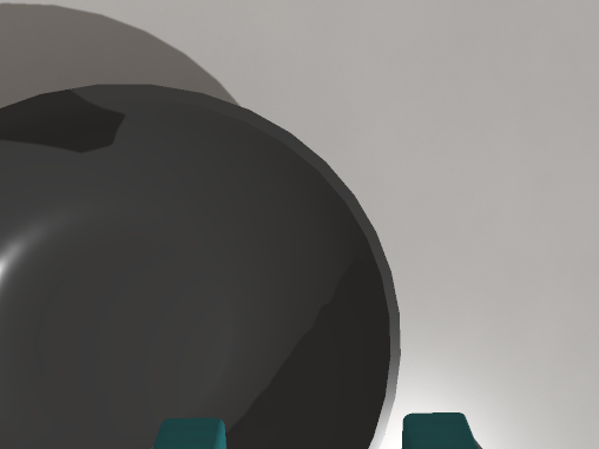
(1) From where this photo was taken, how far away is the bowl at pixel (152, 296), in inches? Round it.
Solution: 7 inches.
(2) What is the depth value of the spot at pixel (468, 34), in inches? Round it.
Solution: 8 inches.
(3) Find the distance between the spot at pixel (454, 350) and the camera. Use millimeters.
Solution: 202 millimeters.
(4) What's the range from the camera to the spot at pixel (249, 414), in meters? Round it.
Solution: 0.18 meters.
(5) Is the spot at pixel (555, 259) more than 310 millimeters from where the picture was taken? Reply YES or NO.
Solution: NO.
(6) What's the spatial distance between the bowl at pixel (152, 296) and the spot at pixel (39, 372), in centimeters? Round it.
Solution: 3 centimeters.
